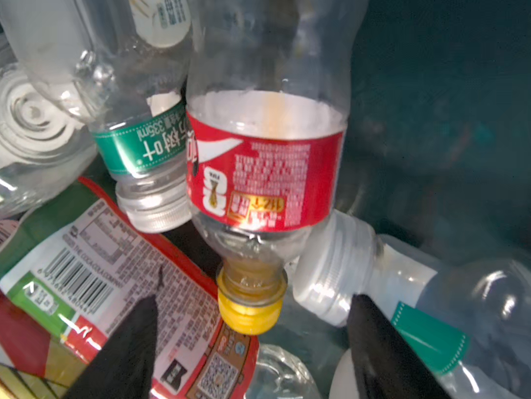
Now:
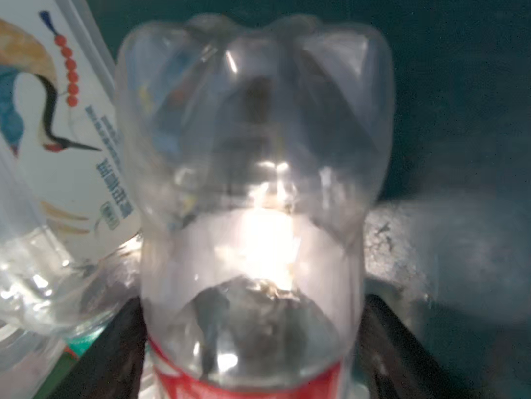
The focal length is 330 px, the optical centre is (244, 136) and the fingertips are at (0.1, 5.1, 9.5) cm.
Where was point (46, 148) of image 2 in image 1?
out of view
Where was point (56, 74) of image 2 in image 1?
out of view
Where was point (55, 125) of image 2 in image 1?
out of view
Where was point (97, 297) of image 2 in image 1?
[146, 83]
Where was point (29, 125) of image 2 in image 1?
out of view
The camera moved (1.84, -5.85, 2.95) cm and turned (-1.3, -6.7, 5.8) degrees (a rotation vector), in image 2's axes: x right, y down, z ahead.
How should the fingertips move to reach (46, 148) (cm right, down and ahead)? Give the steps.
Same point in image 1: out of view, so can't triangulate
Depth by eye ≈ 8.7 cm
Right of the camera = (x - centre x) · depth / focal length = (46 - 244) · 8.7 / 330 = -5.2 cm
Down from the camera = (y - centre y) · depth / focal length = (148 - 136) · 8.7 / 330 = 0.3 cm
From the fingertips = (right, down, depth) - fingertips = (-5.2, 0.3, 8.7) - (0.1, 5.1, 9.5) = (-5.3, -4.8, -0.8) cm
Would the fingertips close on that exact spot? no
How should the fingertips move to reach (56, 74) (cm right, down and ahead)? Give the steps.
Same point in image 1: out of view, so can't triangulate
Depth by eye ≈ 8.9 cm
Right of the camera ≈ -5.1 cm
Down from the camera ≈ -1.5 cm
From the fingertips = (right, down, depth) - fingertips = (-5.1, -1.5, 8.9) - (0.1, 5.1, 9.5) = (-5.2, -6.6, -0.6) cm
Would the fingertips close on that exact spot? no
